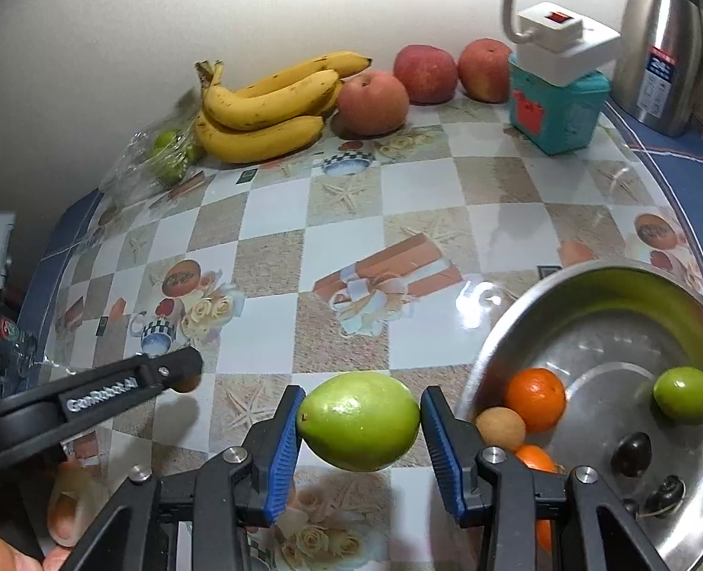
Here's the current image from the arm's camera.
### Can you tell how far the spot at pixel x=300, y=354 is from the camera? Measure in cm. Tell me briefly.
Around 22.0 centimeters.

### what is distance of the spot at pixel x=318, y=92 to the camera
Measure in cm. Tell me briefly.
About 29.3 centimeters from the camera.

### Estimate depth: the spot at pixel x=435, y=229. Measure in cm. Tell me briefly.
Maybe 23.8 centimeters.

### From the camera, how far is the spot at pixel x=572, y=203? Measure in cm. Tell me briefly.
22.0 centimeters from the camera.

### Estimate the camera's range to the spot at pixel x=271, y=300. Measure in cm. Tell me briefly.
Estimated at 24.7 centimeters.

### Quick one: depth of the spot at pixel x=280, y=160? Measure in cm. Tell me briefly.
Roughly 33.5 centimeters.

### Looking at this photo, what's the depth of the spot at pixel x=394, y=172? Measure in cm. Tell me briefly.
It's roughly 27.8 centimeters from the lens.

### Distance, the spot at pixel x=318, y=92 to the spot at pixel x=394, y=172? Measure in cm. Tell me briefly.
Just about 12.5 centimeters.

